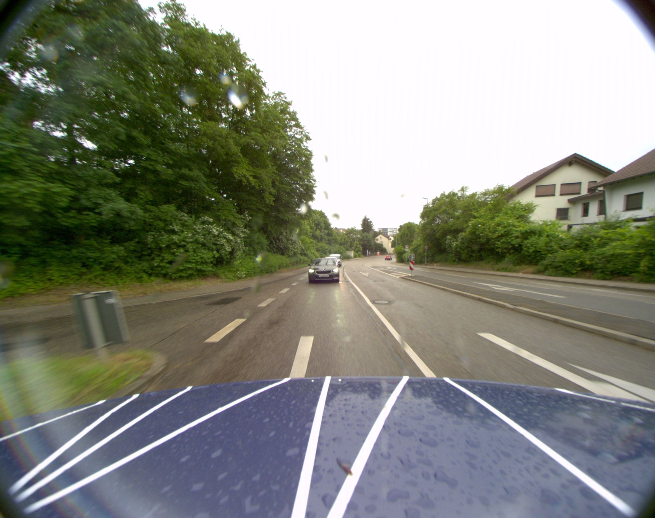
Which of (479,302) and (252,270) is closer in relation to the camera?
(479,302)

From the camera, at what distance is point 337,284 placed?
13.6 meters

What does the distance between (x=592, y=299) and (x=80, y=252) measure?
61.5 ft

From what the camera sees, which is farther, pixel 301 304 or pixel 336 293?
pixel 336 293

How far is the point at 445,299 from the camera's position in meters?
8.41

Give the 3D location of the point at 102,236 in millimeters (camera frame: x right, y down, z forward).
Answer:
(-10553, -1155, 10710)

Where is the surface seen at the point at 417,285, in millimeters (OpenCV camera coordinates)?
(4721, 1264, 12214)

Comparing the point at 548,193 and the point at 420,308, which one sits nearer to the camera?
the point at 420,308

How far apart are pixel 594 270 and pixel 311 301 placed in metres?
15.8

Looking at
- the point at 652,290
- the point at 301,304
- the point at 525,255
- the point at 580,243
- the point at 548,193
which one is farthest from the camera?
the point at 548,193

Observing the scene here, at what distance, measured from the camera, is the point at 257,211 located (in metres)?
19.6

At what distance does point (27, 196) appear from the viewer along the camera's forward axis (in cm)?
634

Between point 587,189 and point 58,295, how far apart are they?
149 feet

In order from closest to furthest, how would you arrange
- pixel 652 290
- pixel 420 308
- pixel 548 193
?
pixel 420 308 → pixel 652 290 → pixel 548 193

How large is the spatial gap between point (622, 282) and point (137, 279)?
23.3 m

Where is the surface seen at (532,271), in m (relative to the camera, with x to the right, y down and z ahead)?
(14.67, 0.70, 16.59)

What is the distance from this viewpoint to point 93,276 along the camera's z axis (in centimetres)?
919

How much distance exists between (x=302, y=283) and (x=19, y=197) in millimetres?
11167

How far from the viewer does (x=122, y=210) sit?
8407 millimetres

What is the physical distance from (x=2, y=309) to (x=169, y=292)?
4.44 metres

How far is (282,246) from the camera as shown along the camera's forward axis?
2481 cm

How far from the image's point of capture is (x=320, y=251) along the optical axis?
48.9 meters

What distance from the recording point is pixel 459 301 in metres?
8.00
